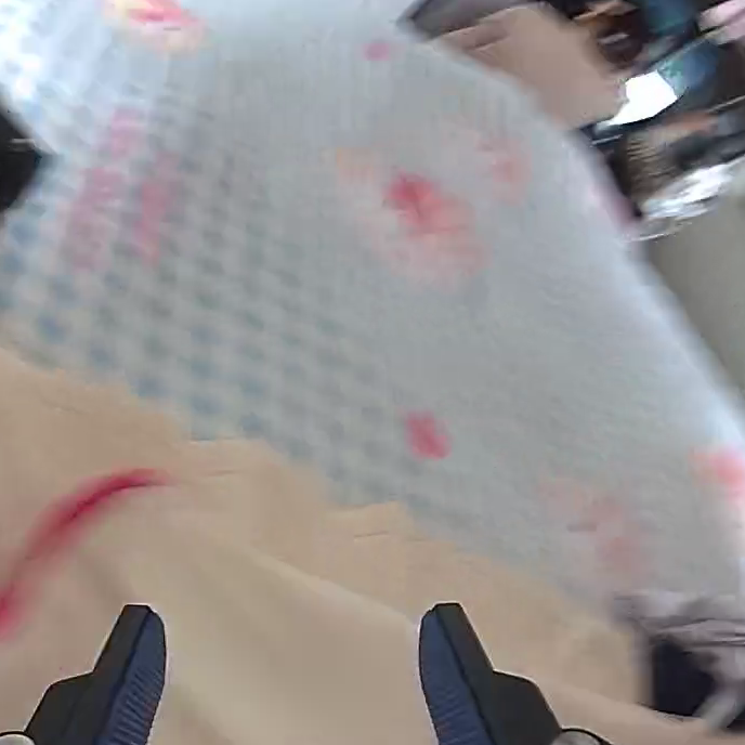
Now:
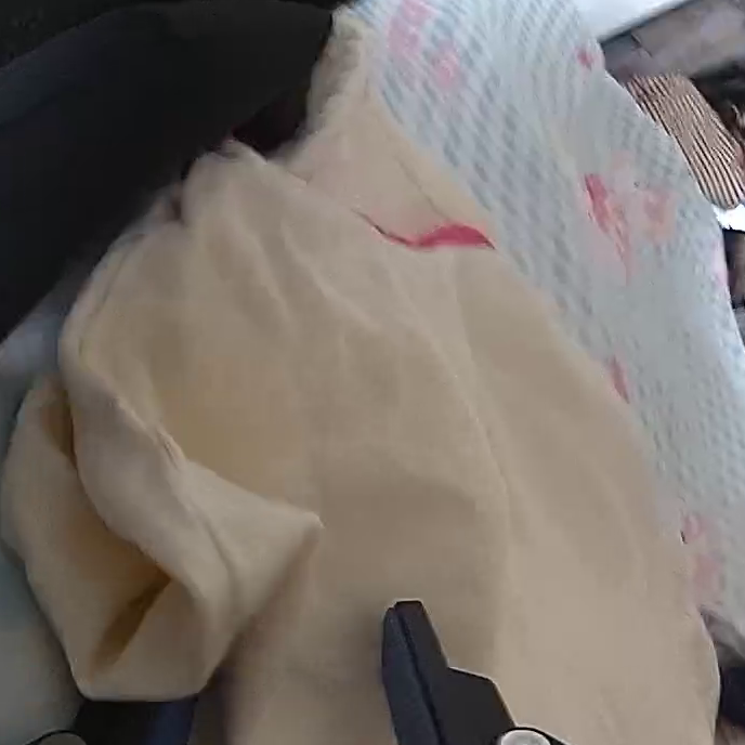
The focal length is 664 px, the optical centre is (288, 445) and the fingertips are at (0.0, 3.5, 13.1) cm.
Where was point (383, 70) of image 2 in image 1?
[44, 281]
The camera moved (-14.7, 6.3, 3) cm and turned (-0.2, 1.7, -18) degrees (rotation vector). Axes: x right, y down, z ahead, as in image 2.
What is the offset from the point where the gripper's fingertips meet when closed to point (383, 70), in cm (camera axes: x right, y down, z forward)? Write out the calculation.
Match in image 1: (44, 281)
Lens distortion: too large to triangulate
Depth by eye ~ 26.6 cm
Right of the camera ~ 4.3 cm
Down from the camera ~ -17.1 cm
Offset = (right, down, depth) - fingertips = (4.3, -17.1, 26.6) - (0.0, 3.5, 13.1) = (4.3, -20.6, 13.5) cm
Is that point where the fingertips would close? no
